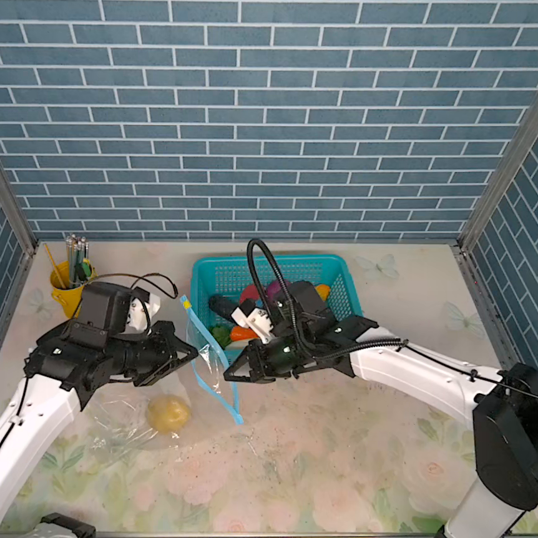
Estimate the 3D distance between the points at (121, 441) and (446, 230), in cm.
98.3
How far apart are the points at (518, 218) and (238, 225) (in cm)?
67.2
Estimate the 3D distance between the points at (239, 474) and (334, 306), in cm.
42.4
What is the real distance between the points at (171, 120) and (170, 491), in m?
0.752
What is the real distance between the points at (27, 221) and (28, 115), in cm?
31.5
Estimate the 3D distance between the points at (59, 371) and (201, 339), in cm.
33.2
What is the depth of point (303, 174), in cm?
110.5
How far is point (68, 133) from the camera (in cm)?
101.8
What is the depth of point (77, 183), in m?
1.123
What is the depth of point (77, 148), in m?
1.051
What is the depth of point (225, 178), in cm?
111.2
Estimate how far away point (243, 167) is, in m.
1.089
